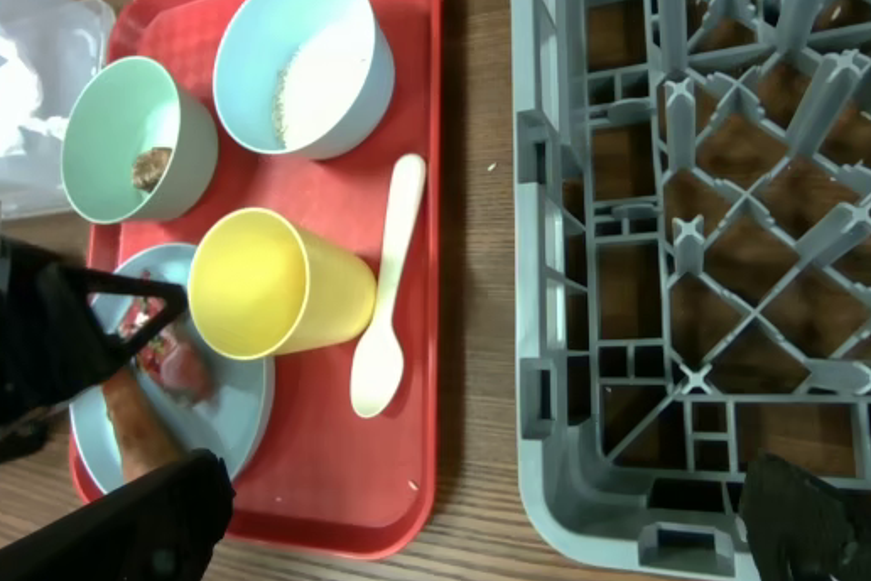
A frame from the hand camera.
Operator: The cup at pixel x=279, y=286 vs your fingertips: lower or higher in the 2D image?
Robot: Higher
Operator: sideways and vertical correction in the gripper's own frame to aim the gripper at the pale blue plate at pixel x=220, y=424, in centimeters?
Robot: Left: 17.7cm, down: 17.0cm
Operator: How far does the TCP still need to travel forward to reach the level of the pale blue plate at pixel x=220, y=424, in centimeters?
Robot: 21.8cm
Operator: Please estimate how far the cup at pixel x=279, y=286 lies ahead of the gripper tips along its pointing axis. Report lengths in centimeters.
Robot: 21.6cm
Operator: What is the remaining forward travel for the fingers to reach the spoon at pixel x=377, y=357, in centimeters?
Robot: 20.2cm
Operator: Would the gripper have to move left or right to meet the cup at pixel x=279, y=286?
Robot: Left
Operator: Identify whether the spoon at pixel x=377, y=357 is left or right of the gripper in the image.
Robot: Left
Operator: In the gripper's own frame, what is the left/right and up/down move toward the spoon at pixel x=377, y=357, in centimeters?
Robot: Left: 6.3cm, down: 10.5cm
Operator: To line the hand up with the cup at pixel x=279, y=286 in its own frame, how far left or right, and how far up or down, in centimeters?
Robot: Left: 12.0cm, down: 6.6cm
